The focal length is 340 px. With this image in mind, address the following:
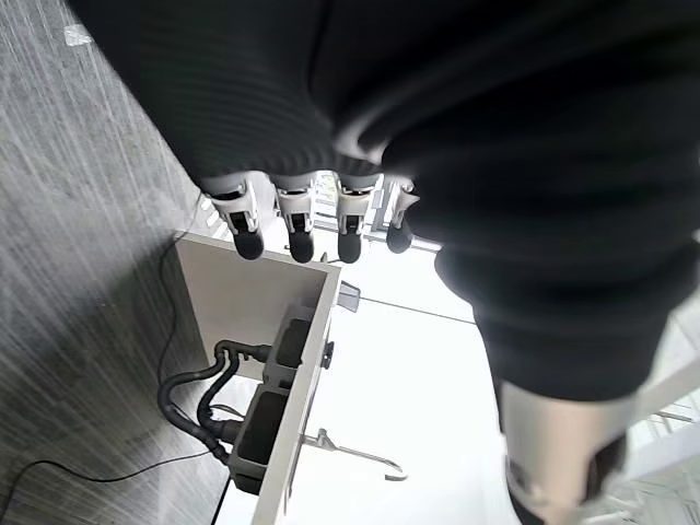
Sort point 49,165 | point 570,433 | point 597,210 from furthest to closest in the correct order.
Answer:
point 49,165, point 570,433, point 597,210

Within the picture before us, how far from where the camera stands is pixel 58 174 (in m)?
0.62

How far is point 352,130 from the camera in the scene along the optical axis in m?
0.07

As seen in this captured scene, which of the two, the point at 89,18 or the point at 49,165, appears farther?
the point at 49,165

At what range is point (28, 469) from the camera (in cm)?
76.4

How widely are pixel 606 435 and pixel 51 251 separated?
859 mm

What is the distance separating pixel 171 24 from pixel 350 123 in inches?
1.28

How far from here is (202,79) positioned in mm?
65

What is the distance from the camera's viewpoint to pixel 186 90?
0.07 m

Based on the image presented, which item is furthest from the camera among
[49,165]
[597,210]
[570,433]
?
[49,165]

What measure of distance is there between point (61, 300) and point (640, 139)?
91.3 cm

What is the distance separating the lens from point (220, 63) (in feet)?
0.20

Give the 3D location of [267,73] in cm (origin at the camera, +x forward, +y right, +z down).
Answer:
(6.3, -1.7, -3.8)

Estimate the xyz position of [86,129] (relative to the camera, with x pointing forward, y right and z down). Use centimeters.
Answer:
(64.7, -50.8, -28.6)

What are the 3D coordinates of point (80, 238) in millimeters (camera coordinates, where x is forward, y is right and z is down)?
(693, -557, -86)

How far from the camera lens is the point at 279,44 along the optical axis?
0.06 m

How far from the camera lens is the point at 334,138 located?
7.7 centimetres

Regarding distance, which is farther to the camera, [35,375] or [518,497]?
[35,375]

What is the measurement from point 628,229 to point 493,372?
0.04 meters

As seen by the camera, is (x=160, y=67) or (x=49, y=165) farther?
(x=49, y=165)

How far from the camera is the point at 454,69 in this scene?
1.92 inches

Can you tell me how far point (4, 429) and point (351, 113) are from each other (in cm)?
97.7

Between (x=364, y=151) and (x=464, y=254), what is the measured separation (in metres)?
0.03
